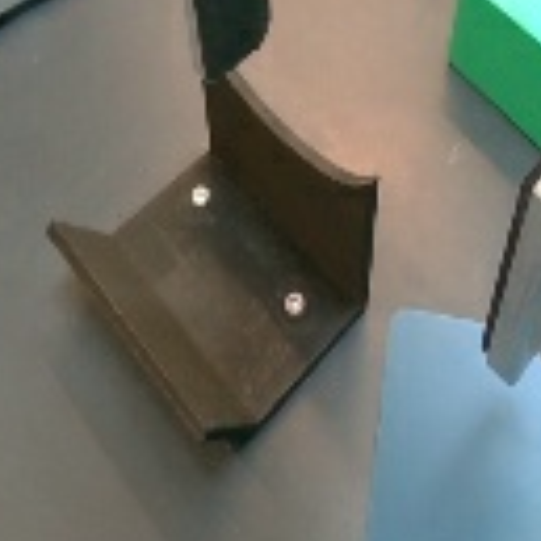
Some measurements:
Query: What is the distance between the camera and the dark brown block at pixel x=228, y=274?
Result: Approx. 346 millimeters.
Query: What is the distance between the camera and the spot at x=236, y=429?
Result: Approx. 294 millimeters.
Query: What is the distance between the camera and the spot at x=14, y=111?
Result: Approx. 420 millimeters.
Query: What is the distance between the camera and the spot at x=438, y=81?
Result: Approx. 417 millimeters.
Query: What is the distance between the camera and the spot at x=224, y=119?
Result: Approx. 357 millimeters.
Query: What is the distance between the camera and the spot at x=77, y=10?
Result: Approx. 463 millimeters.
